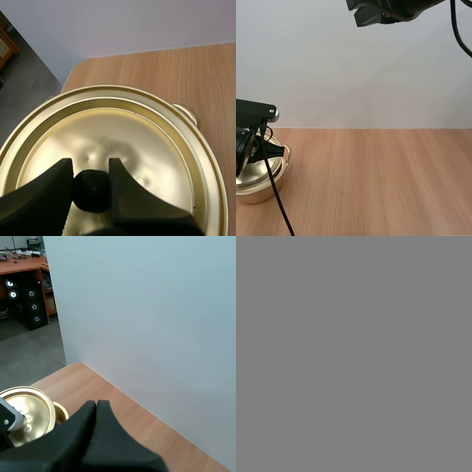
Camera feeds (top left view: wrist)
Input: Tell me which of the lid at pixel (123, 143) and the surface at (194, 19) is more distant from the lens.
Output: I think the surface at (194, 19).
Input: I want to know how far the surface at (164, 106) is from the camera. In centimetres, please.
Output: It's 14.8 centimetres away.
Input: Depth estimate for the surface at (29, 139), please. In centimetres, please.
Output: Its depth is about 15.8 centimetres.
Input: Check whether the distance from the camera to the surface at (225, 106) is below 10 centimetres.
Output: Nope.
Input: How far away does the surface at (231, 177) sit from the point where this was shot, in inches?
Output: Around 10.0 inches.
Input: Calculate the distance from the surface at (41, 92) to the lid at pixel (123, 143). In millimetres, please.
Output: approx 1641 millimetres
